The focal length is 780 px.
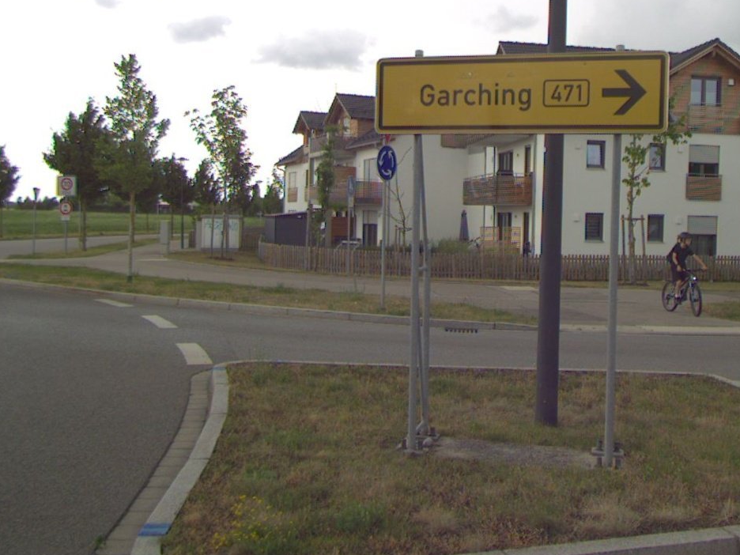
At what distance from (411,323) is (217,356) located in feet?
13.0

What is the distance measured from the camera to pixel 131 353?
26.8 ft

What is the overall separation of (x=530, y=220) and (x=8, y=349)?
2734cm

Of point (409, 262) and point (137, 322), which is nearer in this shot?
point (137, 322)

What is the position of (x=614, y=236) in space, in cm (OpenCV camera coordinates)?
(1022, -164, 3193)

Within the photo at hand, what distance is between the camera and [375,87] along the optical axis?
15.8 ft

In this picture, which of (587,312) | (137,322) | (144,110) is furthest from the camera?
(144,110)

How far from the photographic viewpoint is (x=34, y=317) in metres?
10.9

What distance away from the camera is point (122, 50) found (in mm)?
18812

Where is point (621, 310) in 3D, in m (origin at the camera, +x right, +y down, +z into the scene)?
(4.77, 0.60, 14.54)

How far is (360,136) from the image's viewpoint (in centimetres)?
476

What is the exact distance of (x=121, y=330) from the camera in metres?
9.96

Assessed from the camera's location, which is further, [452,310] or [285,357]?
[452,310]

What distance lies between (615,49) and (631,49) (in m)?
0.09

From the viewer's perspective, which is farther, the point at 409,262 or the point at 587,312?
the point at 409,262

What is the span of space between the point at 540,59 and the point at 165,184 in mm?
58738

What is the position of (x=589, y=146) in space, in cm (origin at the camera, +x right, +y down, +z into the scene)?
(134, -77, 465)

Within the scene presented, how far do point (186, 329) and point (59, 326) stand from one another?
1.57 meters

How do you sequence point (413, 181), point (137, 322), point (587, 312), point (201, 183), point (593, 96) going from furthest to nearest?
point (201, 183) → point (413, 181) → point (587, 312) → point (137, 322) → point (593, 96)

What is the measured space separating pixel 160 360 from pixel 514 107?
481 centimetres

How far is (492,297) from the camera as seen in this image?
54.8 feet

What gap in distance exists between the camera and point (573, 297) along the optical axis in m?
17.3

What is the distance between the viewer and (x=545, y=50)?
14.8ft
